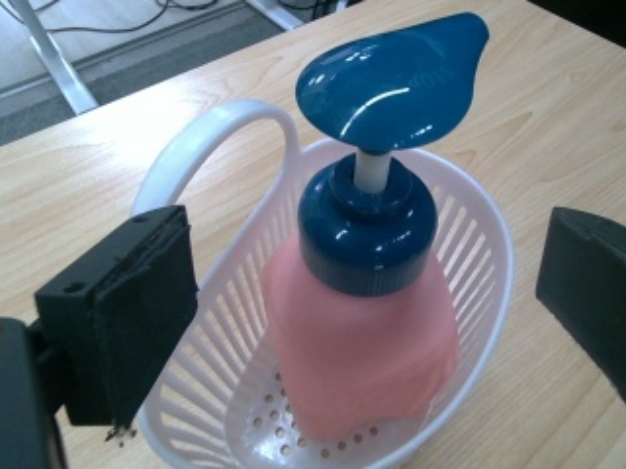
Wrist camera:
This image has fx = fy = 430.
**Pick the farther one: the pump bottle near (362, 342) or the surface at (36, 256).**
surface at (36, 256)

**Pick the farther one: the surface at (206, 221) or the white slotted plastic basket near (488, 235).**
surface at (206, 221)

**Pick the farther one: the surface at (550, 360) or the surface at (392, 202).**
surface at (550, 360)

**Pick the farther one: the surface at (87, 217) or the surface at (319, 303).**
surface at (87, 217)

